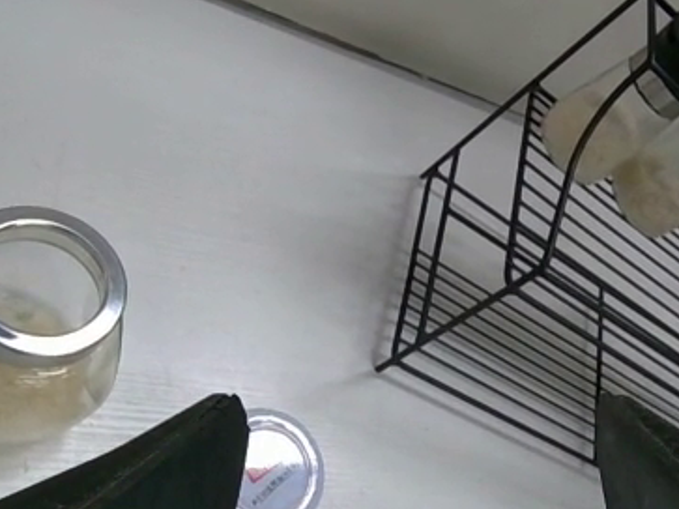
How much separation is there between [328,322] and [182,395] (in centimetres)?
11.8

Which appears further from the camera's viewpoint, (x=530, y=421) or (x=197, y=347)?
(x=530, y=421)

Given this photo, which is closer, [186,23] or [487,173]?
[186,23]

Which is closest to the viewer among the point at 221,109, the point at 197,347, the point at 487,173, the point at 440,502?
the point at 197,347

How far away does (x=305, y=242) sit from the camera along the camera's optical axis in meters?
0.536

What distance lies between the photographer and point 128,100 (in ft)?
1.679

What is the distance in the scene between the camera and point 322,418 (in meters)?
0.476

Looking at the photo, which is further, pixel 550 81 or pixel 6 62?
pixel 550 81

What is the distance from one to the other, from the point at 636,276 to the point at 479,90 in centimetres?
25.5

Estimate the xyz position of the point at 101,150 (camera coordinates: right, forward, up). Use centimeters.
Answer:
(-14.4, 48.4, 6.2)

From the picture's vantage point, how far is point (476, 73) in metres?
0.739

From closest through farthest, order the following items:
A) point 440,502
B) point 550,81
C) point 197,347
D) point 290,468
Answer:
point 290,468, point 197,347, point 440,502, point 550,81

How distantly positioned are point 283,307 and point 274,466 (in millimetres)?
171

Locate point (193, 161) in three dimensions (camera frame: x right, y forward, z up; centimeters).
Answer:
(-9.5, 51.7, 6.0)

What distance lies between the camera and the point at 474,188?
660 mm

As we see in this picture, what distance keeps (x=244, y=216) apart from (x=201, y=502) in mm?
402

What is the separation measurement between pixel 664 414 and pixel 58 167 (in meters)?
0.563

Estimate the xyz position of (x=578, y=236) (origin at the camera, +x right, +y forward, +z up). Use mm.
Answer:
(241, 719, 19)

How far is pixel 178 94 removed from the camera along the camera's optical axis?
0.536 m

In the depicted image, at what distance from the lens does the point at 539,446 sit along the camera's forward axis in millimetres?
565

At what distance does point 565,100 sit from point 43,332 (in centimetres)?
34.0

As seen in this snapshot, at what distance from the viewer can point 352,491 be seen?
464 millimetres

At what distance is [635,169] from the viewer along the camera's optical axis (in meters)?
0.478
